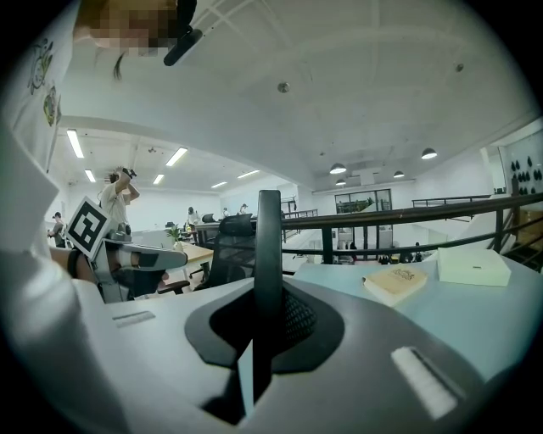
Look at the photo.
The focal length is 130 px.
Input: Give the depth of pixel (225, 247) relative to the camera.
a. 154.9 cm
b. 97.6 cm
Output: b
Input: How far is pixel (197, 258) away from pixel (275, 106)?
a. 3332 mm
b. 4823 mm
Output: a
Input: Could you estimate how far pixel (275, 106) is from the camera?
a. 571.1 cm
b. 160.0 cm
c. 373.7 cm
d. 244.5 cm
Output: d
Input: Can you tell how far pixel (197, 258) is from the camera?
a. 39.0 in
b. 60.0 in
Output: a
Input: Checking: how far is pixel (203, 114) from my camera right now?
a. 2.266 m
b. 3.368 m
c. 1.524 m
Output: c
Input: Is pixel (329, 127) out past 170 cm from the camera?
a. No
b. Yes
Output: b
